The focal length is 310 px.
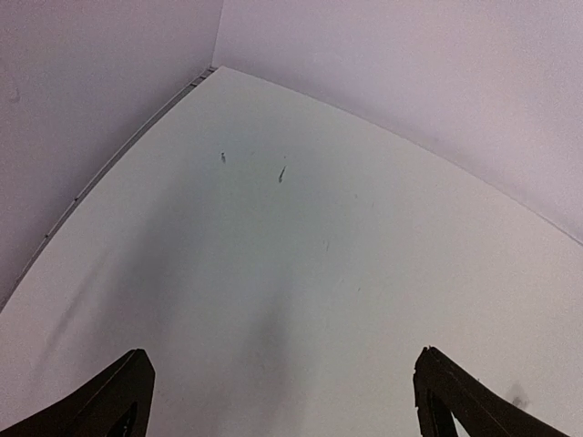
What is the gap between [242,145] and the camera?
1.113ft

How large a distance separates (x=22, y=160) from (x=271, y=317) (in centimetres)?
21.7

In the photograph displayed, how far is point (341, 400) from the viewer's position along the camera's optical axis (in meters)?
0.193

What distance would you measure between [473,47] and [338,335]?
0.402m

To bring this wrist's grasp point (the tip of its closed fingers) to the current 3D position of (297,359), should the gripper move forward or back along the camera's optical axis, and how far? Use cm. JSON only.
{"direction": "forward", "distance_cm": 11.3}

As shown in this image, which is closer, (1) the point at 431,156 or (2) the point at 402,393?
(2) the point at 402,393

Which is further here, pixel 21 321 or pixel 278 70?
pixel 278 70

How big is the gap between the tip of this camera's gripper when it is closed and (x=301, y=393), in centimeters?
12.2

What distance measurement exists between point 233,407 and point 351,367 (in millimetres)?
92

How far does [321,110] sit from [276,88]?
0.077 metres

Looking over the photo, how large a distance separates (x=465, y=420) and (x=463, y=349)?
0.770 ft

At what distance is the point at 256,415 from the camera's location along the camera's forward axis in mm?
173

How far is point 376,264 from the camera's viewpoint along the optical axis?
0.923 ft

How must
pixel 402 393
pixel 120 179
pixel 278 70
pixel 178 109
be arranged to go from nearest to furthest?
pixel 402 393 → pixel 120 179 → pixel 178 109 → pixel 278 70

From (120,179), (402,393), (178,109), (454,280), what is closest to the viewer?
(402,393)

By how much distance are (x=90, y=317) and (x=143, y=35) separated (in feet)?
0.834

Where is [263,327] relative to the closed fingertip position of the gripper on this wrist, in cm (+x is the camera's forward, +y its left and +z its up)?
(12.3, 1.4, -3.0)

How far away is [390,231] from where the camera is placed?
315 mm

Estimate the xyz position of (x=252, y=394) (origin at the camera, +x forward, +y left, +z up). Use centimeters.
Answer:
(18.3, 2.0, -12.1)

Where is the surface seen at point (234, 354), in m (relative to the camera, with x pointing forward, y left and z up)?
(0.198, 0.033, -0.097)

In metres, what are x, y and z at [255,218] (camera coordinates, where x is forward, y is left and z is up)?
(0.279, 0.024, -0.004)

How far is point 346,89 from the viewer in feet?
1.429

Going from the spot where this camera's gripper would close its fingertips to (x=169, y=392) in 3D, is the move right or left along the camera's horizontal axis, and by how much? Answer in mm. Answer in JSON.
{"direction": "left", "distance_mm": 72}

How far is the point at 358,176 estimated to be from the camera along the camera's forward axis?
0.360 metres

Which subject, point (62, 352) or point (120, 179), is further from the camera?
point (120, 179)

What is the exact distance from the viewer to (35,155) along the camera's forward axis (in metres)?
0.174

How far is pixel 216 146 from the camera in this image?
0.327m
